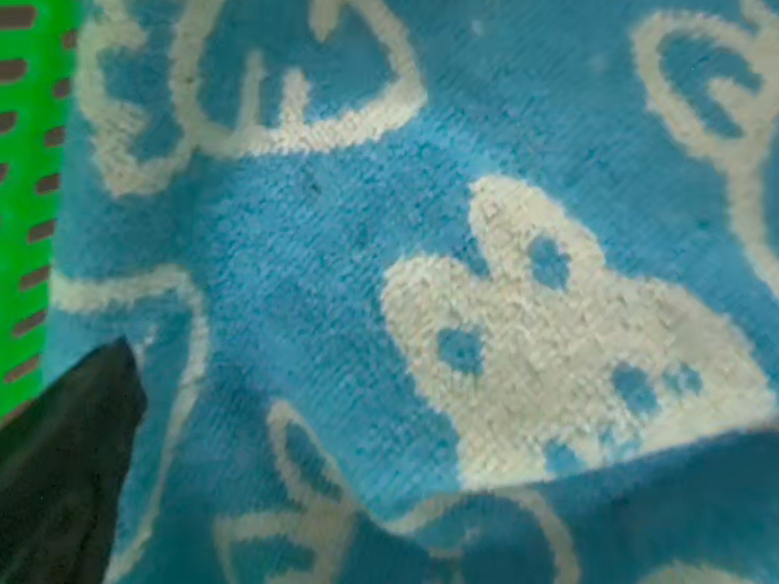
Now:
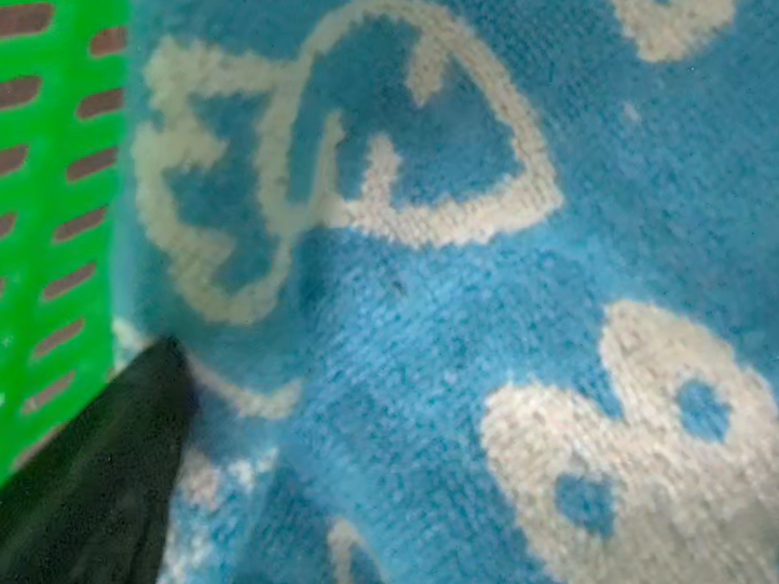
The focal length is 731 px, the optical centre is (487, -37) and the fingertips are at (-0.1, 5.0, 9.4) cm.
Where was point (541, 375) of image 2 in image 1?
[425, 245]
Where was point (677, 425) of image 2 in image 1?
[529, 275]
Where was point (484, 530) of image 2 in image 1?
[384, 378]
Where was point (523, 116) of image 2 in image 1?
[398, 35]
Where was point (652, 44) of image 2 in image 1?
out of view
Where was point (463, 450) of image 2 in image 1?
[367, 316]
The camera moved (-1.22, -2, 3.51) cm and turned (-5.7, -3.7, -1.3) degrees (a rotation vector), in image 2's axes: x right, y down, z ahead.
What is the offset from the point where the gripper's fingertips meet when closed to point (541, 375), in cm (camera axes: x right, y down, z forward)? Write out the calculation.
Match in image 1: (425, 245)
Lens distortion: small
Without the rotation = (425, 245) rotated by (5.7, 3.7, 1.3) degrees = (468, 163)
Shift in y = 163 - 375 = -212 px
Pixels from centre = 163 - (-37) = 200 px
Depth = (focal length * move down - pixels from centre * move ahead) / shift = (731 * (-2) - 200 * 3.51) / (-212) = (-1462 - 702) / (-212) = -2164 / (-212) = 10.2 cm
Right of the camera ~ 0.8 cm
Down from the camera ~ 5.4 cm
From the fingertips = (right, down, depth) - fingertips = (0.8, 5.4, 10.2) - (-0.1, 5.0, 9.4) = (0.9, 0.4, 0.8) cm
Between the fingers? maybe
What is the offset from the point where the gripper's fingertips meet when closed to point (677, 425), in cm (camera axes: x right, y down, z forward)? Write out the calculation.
Match in image 1: (529, 275)
Lens distortion: small
Without the rotation = (529, 275) rotated by (5.7, 3.7, 1.3) degrees = (568, 195)
Shift in y = 195 - 425 = -230 px
Pixels from centre = 195 - (-37) = 232 px
Depth = (focal length * move down - pixels from centre * move ahead) / shift = (731 * (-2) - 232 * 3.51) / (-230) = (-1462 - 814.32) / (-230) = -2276.32 / (-230) = 9.9 cm
Right of the camera ~ 2.6 cm
Down from the camera ~ 5.9 cm
From the fingertips = (right, down, depth) - fingertips = (2.6, 5.9, 9.9) - (-0.1, 5.0, 9.4) = (2.7, 0.9, 0.5) cm
Between the fingers? maybe
